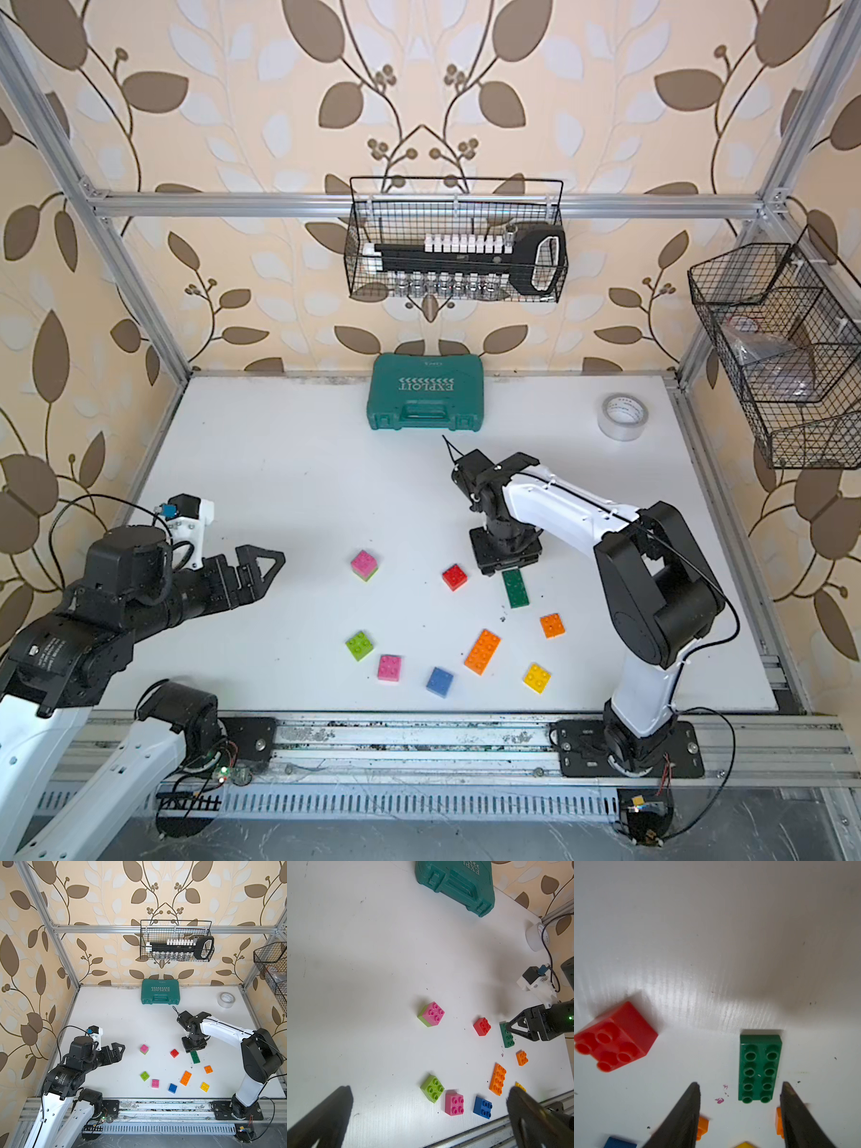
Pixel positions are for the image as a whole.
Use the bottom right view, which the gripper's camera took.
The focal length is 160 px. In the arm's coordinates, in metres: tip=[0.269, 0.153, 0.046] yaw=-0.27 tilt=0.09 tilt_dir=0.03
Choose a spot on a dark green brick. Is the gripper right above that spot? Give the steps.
Dark green brick: at (759, 1067)
Where the gripper would land: (735, 1044)
Error right in the image ≈ 0.019 m
Error up in the image ≈ -0.013 m
Image right, in the arm's axes = (cos(yaw), sin(yaw)) = (cos(-0.27), sin(-0.27)) = (0.964, -0.267)
Image up, in the arm's axes = (-sin(yaw), cos(yaw)) = (0.267, 0.964)
Move = error right * image right + error up * image up = 0.019 * (0.964, -0.267) + (-0.013) * (0.267, 0.964) = (0.015, -0.018) m
New position = tip + move = (0.269, 0.153) + (0.015, -0.018) = (0.284, 0.135) m
Length of the move = sqrt(0.015^2 + (-0.018)^2) = 0.023 m
Lined up (within 0.02 m)? 0.023 >= 0.02, so no
